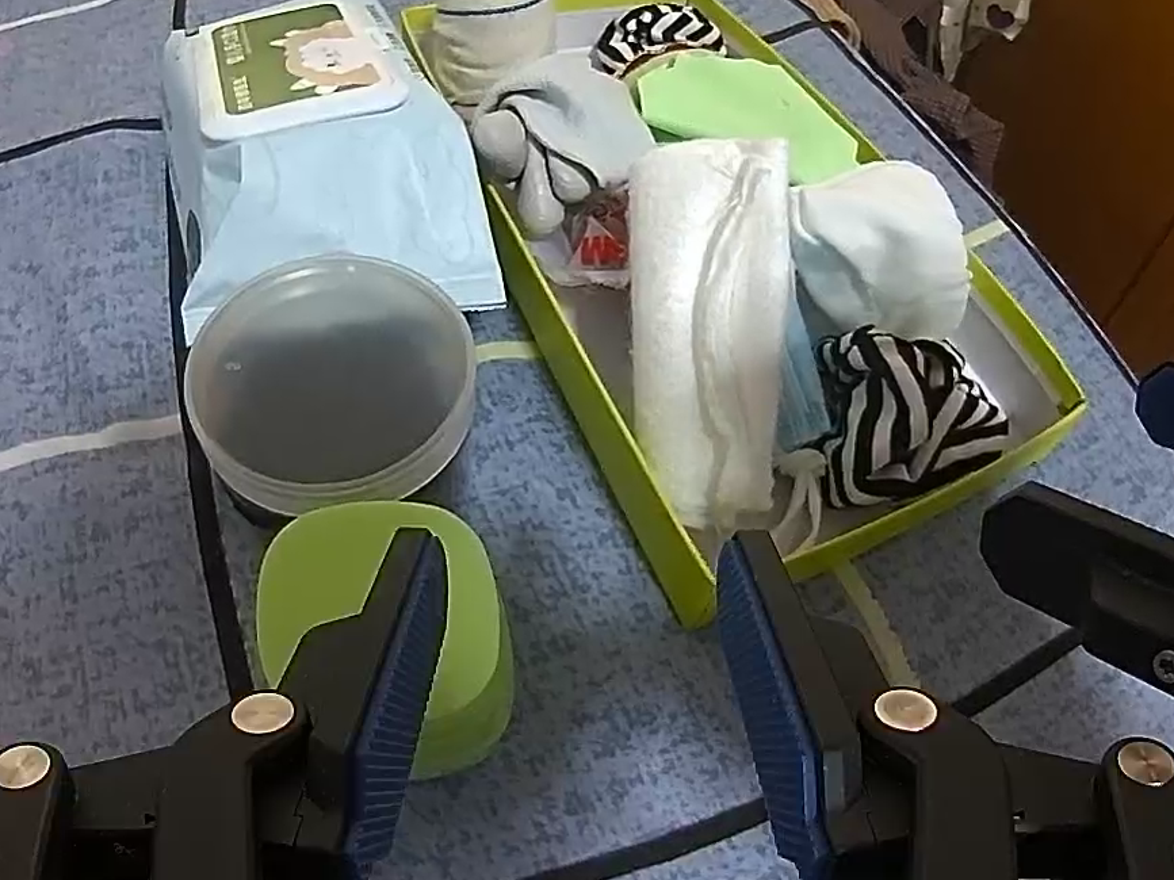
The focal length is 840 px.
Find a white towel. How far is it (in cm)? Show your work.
Position in the image: (711, 206)
Edge pixels: (708, 140), (714, 531)
Size in pixels = sqrt((714 - 708)^2 + (531 - 140)^2) = 391 px
Actual size: about 10.4 cm
Distance = focal length * actual size / size in pixels = 840 * 10.4 / 391 = 22.3 cm
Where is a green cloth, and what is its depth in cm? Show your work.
Position in the image: (696, 95)
Edge pixels: (645, 71), (857, 150)
Size in pixels = sqrt((857 - 645)^2 + (150 - 71)^2) = 226 px
Actual size: about 8.4 cm
Distance = focal length * actual size / size in pixels = 840 * 8.4 / 226 = 31.2 cm
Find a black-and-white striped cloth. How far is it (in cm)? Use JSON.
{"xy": [914, 413], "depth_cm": 21.8}
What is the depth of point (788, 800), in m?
0.08
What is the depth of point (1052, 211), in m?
0.99
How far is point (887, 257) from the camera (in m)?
0.24
